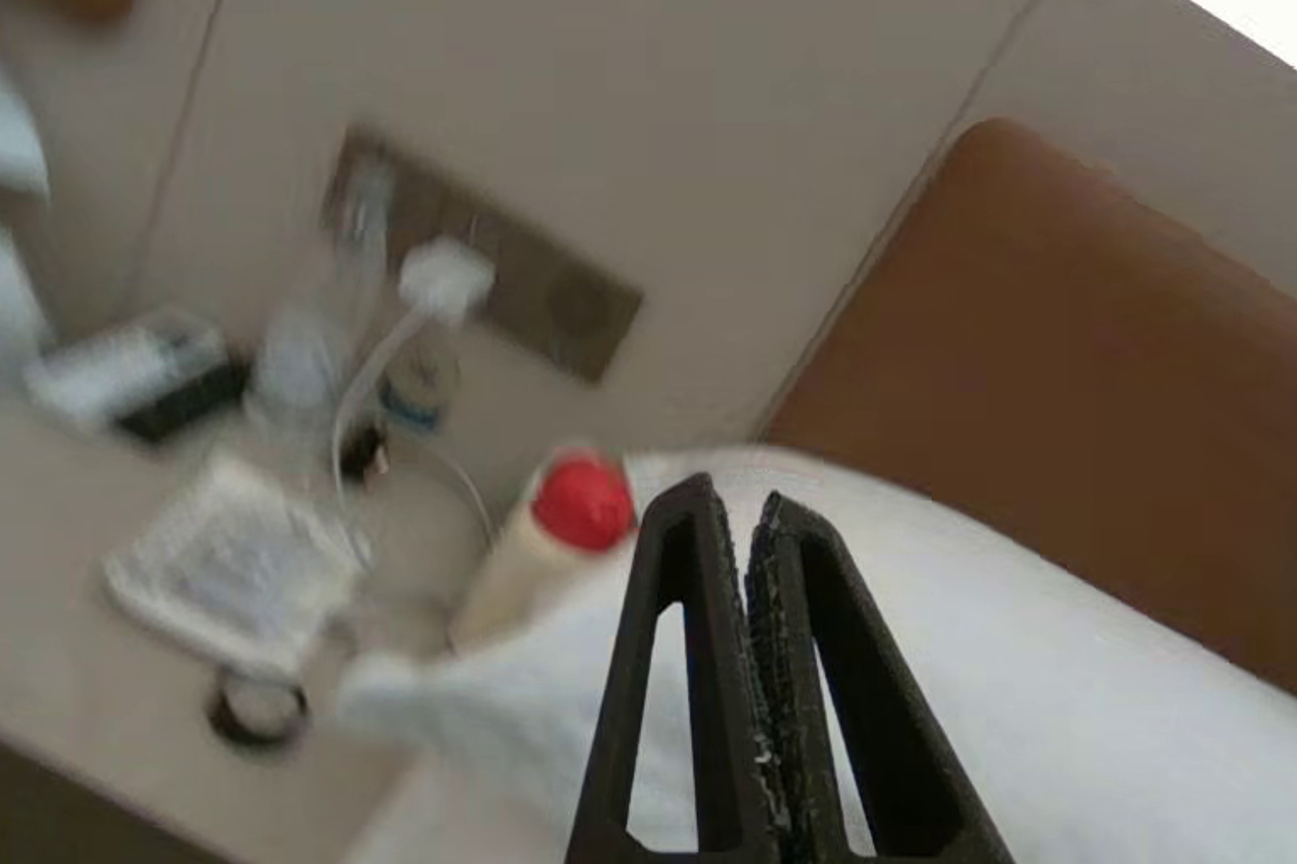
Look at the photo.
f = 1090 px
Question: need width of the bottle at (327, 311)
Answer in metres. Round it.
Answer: roughly 0.07 meters

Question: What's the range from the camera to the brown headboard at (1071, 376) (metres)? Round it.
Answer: roughly 0.85 meters

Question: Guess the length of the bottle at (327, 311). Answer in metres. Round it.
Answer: roughly 0.23 meters

